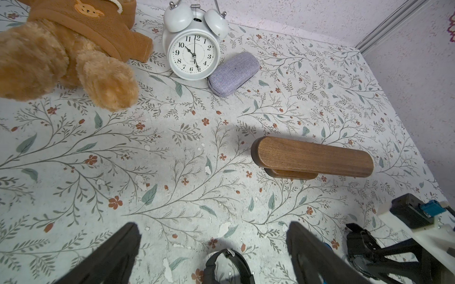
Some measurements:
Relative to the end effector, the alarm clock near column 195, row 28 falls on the left.
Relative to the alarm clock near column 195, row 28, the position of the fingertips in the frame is lower.
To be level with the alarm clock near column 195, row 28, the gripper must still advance 0.241m.
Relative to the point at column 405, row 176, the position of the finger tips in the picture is lower.
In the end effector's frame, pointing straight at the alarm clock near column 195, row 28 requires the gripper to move up.
